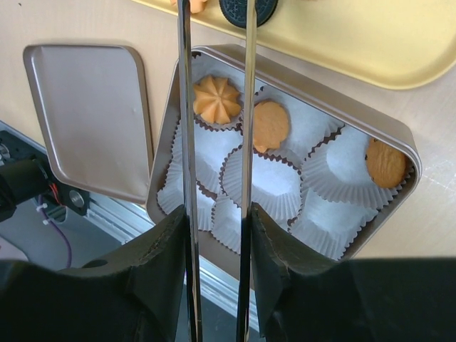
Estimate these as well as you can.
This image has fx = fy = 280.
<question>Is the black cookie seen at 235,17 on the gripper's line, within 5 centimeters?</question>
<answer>Yep</answer>
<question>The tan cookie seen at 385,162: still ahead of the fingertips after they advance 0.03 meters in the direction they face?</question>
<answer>Yep</answer>
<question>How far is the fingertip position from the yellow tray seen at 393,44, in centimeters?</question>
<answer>16.4 centimeters</answer>
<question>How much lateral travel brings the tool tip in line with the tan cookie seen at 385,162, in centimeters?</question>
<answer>Right by 11.4 centimeters</answer>
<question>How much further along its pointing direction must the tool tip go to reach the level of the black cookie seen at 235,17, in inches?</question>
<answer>6.0 inches</answer>
